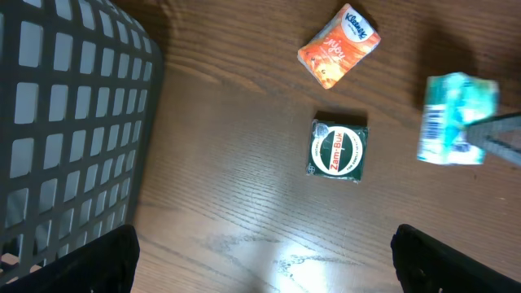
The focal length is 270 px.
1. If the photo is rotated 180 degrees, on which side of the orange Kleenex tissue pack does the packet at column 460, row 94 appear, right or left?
Left
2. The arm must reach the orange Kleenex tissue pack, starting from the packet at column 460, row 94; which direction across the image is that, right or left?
Left
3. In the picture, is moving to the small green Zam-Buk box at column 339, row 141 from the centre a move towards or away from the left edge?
Away from
